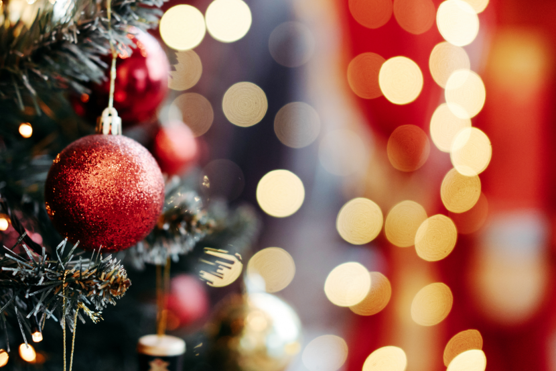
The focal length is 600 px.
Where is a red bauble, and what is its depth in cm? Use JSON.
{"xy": [104, 192], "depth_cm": 28.7}
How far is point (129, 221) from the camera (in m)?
0.290
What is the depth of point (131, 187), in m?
0.290
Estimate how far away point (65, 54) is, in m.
0.311
